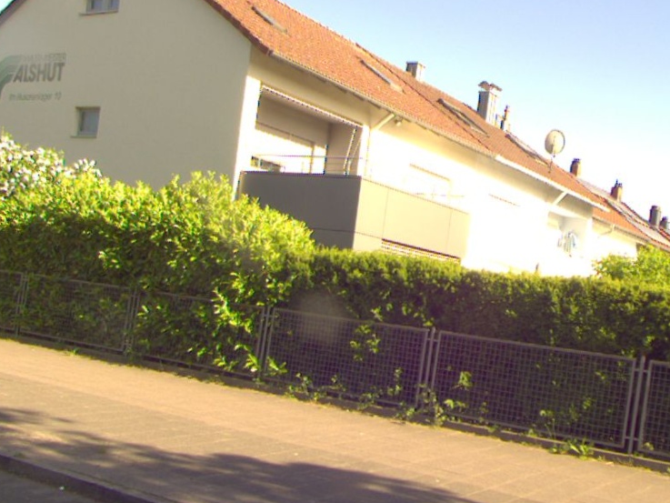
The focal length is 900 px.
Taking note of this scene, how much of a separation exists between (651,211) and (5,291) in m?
51.0

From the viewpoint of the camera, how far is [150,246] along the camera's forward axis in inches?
522

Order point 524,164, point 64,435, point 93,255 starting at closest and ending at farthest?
point 64,435, point 93,255, point 524,164

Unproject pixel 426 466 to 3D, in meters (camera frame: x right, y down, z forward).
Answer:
(0.81, 1.81, 7.76)

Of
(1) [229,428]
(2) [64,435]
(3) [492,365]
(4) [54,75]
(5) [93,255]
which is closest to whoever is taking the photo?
(2) [64,435]

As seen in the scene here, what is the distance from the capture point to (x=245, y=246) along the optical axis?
40.1ft

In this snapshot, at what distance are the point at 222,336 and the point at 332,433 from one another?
3.73 meters

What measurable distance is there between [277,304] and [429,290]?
2.26 m

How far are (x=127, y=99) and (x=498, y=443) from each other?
1424cm

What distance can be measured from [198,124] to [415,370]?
10.3 m

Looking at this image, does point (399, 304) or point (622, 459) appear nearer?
point (622, 459)

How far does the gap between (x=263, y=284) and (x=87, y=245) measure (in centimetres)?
339

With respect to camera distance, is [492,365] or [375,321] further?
[375,321]

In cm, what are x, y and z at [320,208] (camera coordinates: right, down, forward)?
(-25, -78, 1747)

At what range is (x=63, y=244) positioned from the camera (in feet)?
47.0

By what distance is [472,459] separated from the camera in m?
8.30

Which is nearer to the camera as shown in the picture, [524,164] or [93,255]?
[93,255]

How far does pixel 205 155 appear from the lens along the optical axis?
19.3 metres

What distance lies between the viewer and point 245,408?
10060mm

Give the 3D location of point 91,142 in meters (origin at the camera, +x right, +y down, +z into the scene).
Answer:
(-5.55, -2.37, 21.66)

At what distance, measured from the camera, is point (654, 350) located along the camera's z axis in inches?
355

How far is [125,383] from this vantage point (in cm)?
1107

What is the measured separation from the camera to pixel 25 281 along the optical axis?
1483 cm
